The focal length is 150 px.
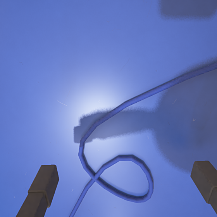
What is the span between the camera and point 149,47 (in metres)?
0.106

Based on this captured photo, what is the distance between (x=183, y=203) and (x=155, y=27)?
14.2 cm

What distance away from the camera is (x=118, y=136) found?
125 millimetres

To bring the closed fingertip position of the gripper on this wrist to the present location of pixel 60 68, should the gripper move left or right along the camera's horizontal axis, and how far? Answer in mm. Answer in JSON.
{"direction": "left", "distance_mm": 48}

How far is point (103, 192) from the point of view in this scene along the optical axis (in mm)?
142

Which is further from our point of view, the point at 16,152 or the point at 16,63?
the point at 16,152

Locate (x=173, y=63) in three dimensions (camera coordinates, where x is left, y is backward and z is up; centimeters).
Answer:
(-4.5, -10.6, 3.1)

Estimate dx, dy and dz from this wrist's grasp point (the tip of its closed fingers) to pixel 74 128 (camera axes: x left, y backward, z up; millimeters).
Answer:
(39, -29, 24)

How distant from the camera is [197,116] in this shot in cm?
11.2

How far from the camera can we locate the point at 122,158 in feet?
0.413

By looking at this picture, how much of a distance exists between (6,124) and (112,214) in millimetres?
129

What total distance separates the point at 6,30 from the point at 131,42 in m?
0.095

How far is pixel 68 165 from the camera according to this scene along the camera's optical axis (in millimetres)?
140

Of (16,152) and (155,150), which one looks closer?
(155,150)

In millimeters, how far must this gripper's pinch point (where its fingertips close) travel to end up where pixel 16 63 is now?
115

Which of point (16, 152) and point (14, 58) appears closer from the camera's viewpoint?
point (14, 58)

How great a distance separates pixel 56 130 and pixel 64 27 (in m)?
0.080

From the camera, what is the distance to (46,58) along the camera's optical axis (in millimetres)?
118

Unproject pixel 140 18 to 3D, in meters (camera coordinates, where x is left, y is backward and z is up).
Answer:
(-0.021, -0.102, 0.060)

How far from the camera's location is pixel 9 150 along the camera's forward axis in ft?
0.477

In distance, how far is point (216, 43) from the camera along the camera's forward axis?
9.9 cm

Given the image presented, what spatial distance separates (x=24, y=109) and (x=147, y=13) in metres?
0.119

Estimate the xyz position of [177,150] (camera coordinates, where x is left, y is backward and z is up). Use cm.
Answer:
(-5.5, -12.1, -3.3)

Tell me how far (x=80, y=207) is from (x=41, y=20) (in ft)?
0.543
